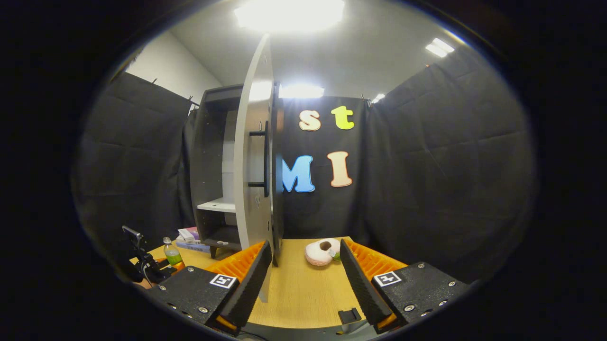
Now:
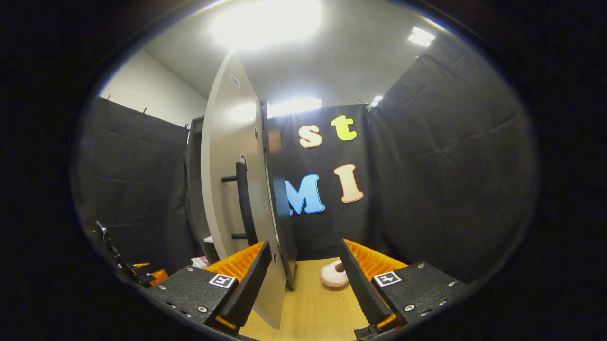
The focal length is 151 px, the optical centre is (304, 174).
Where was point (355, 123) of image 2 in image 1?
[354, 115]
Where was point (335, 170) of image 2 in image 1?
[329, 155]
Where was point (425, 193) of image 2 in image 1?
[409, 187]
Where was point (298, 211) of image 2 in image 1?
[289, 189]
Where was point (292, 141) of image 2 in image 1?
[292, 123]
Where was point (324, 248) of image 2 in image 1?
[310, 228]
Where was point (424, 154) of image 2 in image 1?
[414, 151]
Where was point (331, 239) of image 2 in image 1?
[317, 220]
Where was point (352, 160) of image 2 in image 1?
[345, 148]
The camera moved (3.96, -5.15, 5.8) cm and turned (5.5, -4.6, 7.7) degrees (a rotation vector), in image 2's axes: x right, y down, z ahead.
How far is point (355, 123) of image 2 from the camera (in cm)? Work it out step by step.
Match in image 1: (354, 115)
Lens distortion: too large to triangulate
Estimated depth ≈ 115.7 cm
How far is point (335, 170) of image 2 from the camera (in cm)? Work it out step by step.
Match in image 1: (329, 155)
Lens distortion: small
Corrected for the turn = (329, 155) rotated by (-5.5, 4.6, -7.7) degrees = (340, 165)
Disparity in x = 340 - 335 = 5 px, too small to triangulate
Estimated depth ≈ 106.8 cm
